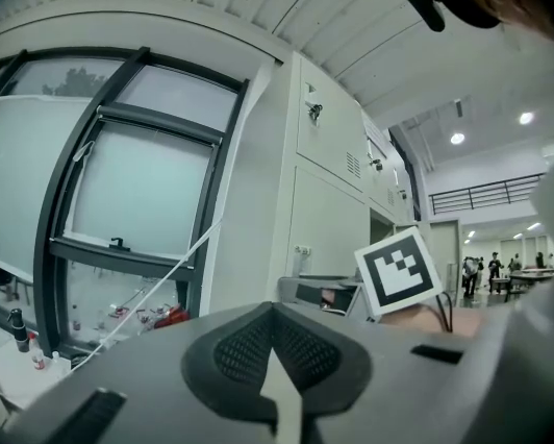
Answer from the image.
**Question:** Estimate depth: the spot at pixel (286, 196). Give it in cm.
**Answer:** About 26.9 centimeters from the camera.

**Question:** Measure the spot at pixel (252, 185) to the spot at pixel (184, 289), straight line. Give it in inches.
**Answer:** That's roughly 36.4 inches.

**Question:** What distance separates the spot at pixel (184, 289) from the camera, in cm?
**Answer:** The depth is 89.7 centimeters.

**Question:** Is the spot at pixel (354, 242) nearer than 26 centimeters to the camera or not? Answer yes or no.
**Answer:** No.

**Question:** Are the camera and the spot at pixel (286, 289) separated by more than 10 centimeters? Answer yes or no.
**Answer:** Yes.

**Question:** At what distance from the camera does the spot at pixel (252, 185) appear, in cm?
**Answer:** It's about 37.8 centimeters away.

